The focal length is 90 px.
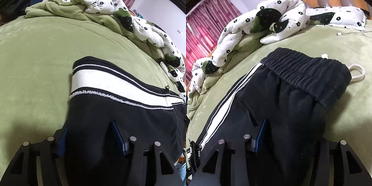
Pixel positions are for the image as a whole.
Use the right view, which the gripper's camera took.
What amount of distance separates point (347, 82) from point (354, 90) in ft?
0.140

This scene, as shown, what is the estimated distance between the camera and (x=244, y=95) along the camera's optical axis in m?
0.126

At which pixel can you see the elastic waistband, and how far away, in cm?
[306,74], 8.7 cm

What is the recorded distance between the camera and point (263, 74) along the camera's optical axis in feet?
0.397

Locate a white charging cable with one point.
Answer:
(366,32)

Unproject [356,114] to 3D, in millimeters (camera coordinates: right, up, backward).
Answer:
(92, -25, -73)

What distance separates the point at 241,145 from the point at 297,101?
64 mm

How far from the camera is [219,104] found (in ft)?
0.615

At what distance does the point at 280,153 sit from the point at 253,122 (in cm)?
5.8

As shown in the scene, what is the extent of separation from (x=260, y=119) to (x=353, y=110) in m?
0.118

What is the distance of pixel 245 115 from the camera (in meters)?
0.130

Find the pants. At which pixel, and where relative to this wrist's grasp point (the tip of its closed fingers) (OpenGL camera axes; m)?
[288,100], offset (0.003, 0.035, 0.038)

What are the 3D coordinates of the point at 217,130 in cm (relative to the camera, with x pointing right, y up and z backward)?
(-14.9, -8.7, -15.9)

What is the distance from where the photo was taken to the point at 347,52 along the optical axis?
0.135m

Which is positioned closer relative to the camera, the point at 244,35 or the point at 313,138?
the point at 313,138

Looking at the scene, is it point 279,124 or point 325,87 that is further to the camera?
point 279,124

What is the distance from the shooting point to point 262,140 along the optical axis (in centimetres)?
8.0

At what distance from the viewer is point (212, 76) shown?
550 millimetres

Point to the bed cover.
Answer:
(366, 100)

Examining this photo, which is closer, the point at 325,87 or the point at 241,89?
the point at 325,87

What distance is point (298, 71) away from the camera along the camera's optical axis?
9.5 cm
